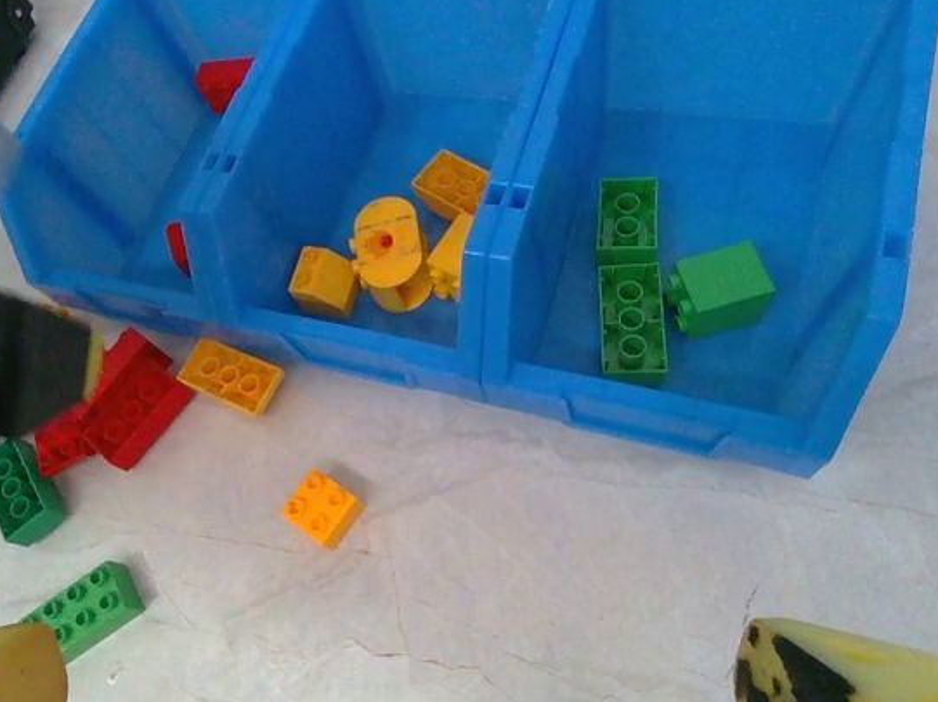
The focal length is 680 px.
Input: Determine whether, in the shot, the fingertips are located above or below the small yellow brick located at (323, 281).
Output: below
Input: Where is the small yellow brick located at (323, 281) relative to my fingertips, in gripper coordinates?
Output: left 1.6 inches, down 1.7 inches and forward 13.0 inches
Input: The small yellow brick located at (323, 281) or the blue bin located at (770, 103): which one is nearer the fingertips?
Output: small yellow brick
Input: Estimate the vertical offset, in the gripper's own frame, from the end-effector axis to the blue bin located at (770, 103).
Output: up 2.2 inches
